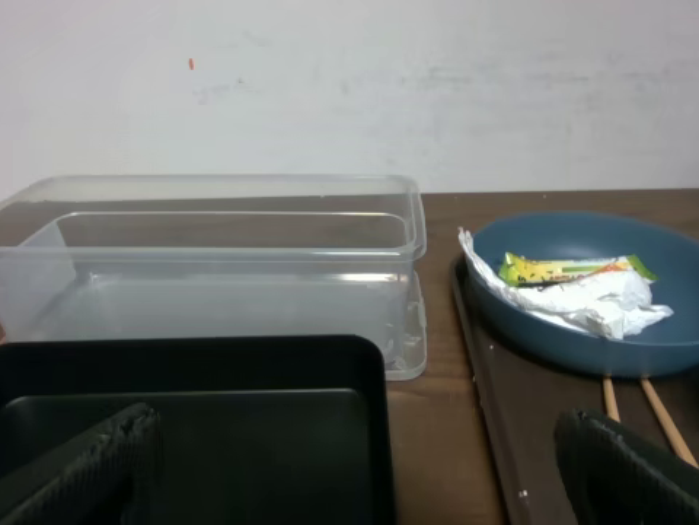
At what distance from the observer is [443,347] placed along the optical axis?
360mm

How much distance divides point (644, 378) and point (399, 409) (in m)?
0.169

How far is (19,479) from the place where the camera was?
6.5cm

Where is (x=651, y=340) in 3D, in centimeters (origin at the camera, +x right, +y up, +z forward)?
(22.6, -5.8, 34.7)

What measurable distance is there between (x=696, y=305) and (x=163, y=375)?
398mm

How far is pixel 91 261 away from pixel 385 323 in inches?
7.52

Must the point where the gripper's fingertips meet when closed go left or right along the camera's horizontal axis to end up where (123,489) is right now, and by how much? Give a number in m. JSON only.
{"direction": "left", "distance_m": 0.041}

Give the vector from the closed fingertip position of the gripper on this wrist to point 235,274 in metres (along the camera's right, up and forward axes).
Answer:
(-0.073, 0.026, 0.204)

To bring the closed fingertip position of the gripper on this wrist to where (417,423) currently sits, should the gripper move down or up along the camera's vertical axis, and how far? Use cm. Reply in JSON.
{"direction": "down", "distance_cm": 6.8}

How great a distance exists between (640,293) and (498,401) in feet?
0.483

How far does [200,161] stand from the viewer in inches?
23.53

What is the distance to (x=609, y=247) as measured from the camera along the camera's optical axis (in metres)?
0.430

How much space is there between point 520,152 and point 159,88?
0.441m

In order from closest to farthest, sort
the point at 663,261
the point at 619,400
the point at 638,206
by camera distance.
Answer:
the point at 619,400
the point at 663,261
the point at 638,206

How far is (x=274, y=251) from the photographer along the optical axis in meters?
0.285

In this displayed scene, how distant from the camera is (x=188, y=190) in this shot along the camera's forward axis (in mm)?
408

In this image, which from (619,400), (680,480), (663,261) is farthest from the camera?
(663,261)

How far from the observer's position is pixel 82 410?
317 mm

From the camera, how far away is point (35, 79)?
1.807 feet

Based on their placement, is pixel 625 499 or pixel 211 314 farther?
pixel 211 314

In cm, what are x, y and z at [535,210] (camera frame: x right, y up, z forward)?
(22.2, 6.2, 56.1)

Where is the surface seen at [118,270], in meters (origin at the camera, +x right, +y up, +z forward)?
(-0.147, -0.005, 0.303)

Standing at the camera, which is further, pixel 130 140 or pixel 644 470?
pixel 130 140

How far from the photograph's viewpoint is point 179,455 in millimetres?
283

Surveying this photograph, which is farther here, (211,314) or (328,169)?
(328,169)

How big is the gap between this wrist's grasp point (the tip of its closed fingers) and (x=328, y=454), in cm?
20.2

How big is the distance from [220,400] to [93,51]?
44.3cm
